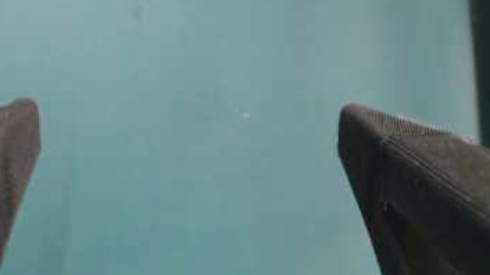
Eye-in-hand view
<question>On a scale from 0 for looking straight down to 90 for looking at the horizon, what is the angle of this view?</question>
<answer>approximately 20 degrees</answer>
